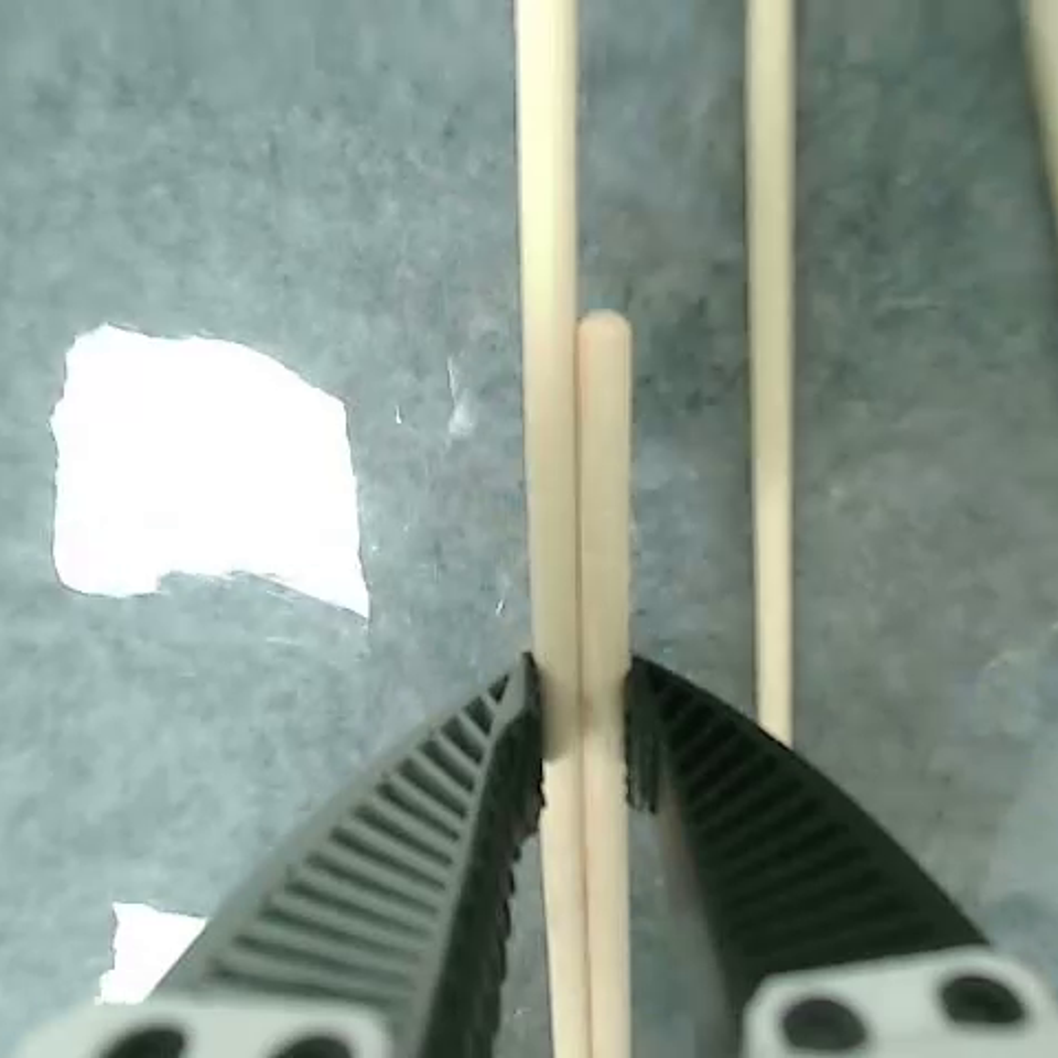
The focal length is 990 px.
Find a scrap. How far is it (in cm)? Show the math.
Position in the image: (197, 474)
Opposite edges: (57, 456), (356, 480)
Size in the image = sqrt((356 - 57)^2 + (480 - 456)^2) = 300 px
Physical size: about 4.6 cm
Distance = focal length * physical size / size in the image = 990 * 4.6 / 300 = 15.2 cm
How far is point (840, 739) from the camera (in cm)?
18.6
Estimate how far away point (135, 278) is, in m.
0.146
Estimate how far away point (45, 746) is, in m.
0.181
